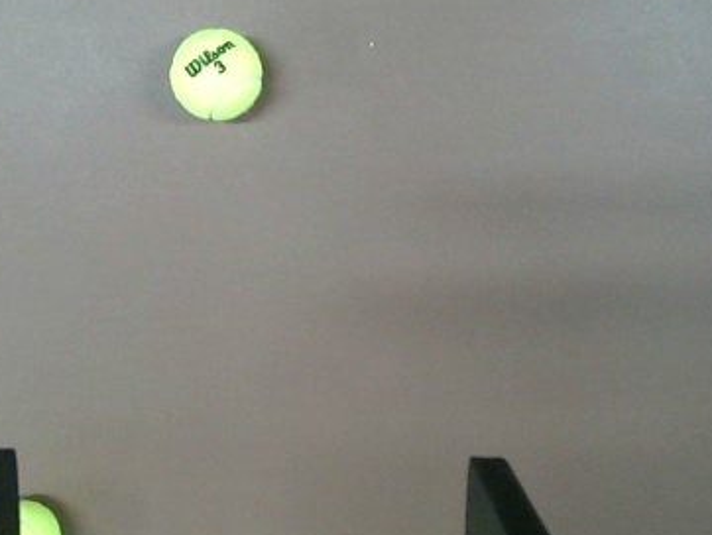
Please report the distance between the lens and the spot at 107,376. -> I'd estimate 63.8cm.
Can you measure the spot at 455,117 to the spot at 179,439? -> Approximately 35.6cm.
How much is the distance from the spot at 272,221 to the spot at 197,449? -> I'd say 20.8cm.
